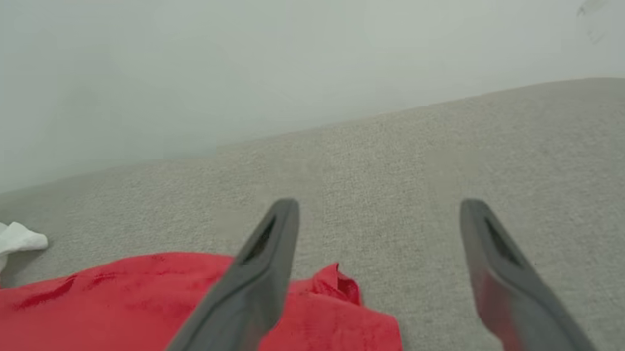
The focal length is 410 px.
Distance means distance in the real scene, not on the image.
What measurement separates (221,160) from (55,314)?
0.621 ft

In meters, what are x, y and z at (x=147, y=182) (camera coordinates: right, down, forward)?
(-0.157, 0.007, 0.415)

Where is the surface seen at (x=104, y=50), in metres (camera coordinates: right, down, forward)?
(-0.272, -0.166, 0.581)

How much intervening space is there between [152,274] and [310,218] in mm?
105

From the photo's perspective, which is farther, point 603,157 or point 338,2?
point 338,2

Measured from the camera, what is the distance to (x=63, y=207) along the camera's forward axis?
0.41 m

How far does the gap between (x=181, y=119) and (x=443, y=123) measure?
408 millimetres

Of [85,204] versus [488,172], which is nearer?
[488,172]

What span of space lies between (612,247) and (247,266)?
21.6cm

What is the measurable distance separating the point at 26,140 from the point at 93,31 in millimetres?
221

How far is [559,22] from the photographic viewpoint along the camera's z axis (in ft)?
1.67

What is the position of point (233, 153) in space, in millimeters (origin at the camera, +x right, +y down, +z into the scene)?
(-78, -22, 426)

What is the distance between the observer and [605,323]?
0.17m

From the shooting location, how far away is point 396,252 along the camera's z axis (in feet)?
0.79

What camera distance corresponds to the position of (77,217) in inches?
15.37

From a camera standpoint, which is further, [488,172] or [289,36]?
[289,36]

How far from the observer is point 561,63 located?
1.760 ft

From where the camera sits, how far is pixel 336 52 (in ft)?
1.83

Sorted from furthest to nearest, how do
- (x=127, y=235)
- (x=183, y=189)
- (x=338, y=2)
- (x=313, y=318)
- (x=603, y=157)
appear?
1. (x=338, y=2)
2. (x=183, y=189)
3. (x=127, y=235)
4. (x=603, y=157)
5. (x=313, y=318)

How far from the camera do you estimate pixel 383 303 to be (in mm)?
214

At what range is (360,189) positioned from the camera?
0.30 metres

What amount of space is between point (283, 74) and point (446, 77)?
23.0 centimetres

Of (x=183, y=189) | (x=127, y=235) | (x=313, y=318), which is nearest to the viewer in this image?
(x=313, y=318)
